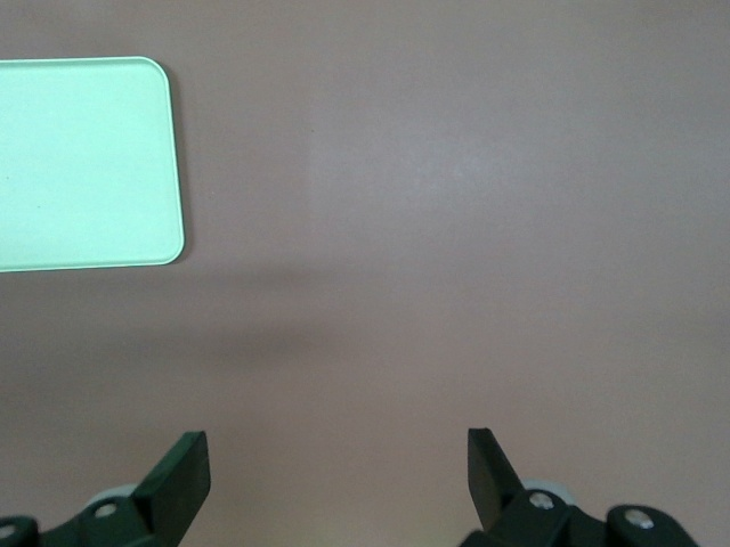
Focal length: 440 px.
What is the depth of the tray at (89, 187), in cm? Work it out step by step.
Actual span ≈ 26.8 cm
Opposite edges: (85, 59), (92, 267)
Span in the image = √((92 − 85)² + (267 − 59)²) = 208 px
Distance from the camera = focal length × actual span / span in the image = 440 × 26.8 / 208 = 56.7 cm
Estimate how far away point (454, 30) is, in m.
0.568
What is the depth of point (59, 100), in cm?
56.5
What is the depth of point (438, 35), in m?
0.569
